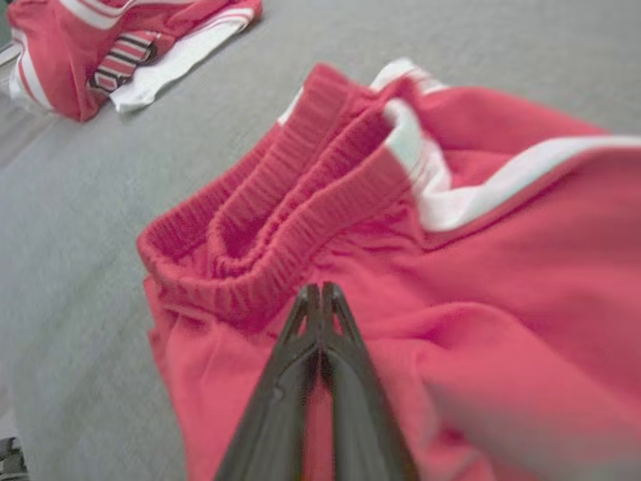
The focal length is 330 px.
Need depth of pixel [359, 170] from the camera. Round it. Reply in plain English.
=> Pixel [359, 170] sits about 12 cm away.
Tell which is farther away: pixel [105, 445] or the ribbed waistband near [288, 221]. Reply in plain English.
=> My answer is pixel [105, 445].
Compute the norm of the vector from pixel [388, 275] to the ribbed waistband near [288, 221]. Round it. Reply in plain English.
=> Just about 4 cm.
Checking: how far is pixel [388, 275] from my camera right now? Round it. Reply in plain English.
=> Depth: 12 cm.
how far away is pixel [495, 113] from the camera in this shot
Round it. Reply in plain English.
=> Its depth is about 12 cm.
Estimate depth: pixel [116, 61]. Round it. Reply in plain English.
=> Roughly 30 cm.
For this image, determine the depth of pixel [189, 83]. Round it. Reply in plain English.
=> It's about 27 cm away.
